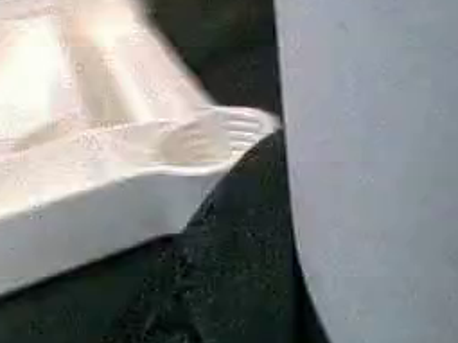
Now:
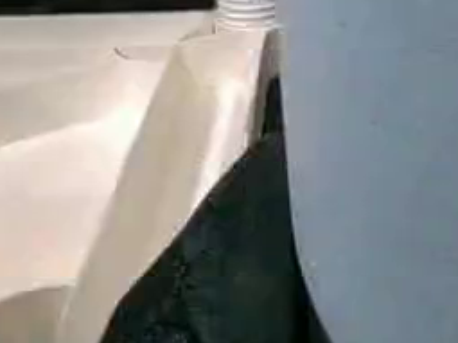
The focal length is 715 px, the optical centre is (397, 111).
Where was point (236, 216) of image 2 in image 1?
on the gripper
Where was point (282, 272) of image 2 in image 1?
on the gripper
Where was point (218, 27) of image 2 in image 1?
out of view
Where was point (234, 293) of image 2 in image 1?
on the gripper
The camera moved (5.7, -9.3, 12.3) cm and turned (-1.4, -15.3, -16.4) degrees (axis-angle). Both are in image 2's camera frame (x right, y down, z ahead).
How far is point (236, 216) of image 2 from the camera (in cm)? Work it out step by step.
Match in image 1: it moves with the camera, so can't triangulate
Depth by eye ≈ 7.0 cm
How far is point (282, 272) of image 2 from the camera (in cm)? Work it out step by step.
Match in image 1: it moves with the camera, so can't triangulate
Depth by eye ≈ 6.8 cm
